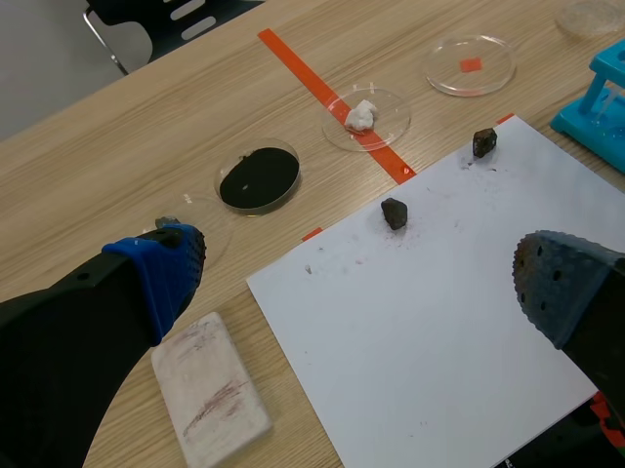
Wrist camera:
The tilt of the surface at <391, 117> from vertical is 89°.
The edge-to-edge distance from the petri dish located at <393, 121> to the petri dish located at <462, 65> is 37mm.
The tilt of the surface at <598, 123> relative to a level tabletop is 7°.
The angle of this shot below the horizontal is 57°.
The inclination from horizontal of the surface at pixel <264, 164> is 3°.
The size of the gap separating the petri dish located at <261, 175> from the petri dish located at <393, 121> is 37mm.
